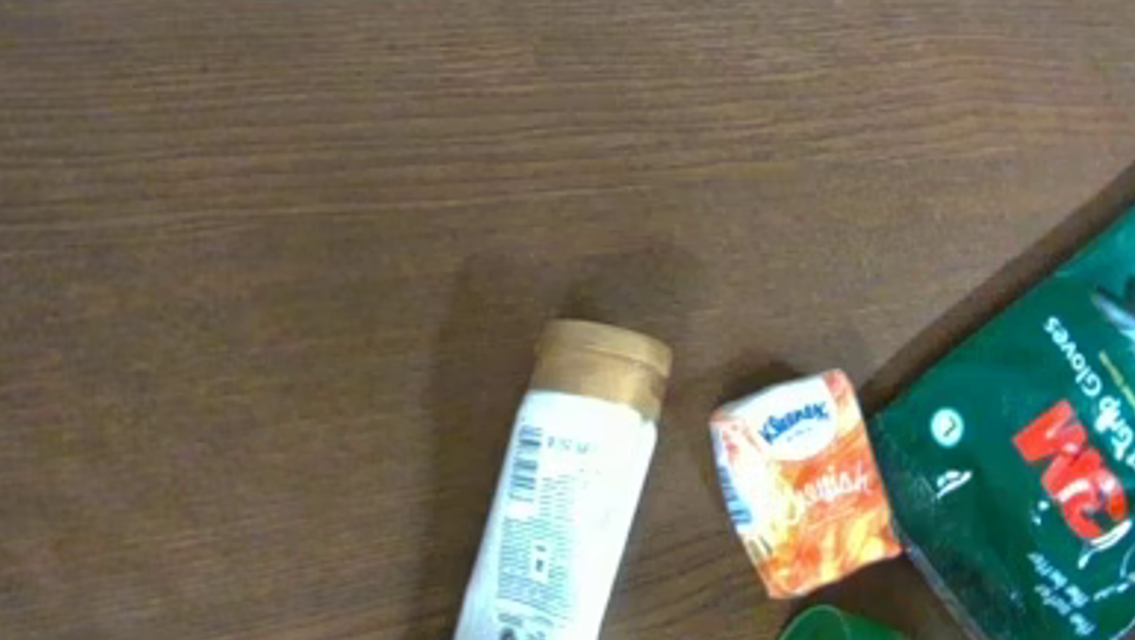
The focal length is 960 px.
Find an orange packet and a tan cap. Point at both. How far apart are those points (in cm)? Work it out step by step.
Orange packet: at (800, 485), depth ≈ 35.3 cm
Tan cap: at (599, 361), depth ≈ 32.2 cm
Offset across the image ≈ 8.5 cm
Depth offset = 35.3 - 32.2 = 3.1 cm
Distance = √(offset across the image² + depth offset²) = √(8.5² + 3.1²) = 9.0 cm
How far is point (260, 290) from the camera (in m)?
0.341
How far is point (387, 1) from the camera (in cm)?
36.1
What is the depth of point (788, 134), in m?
0.397
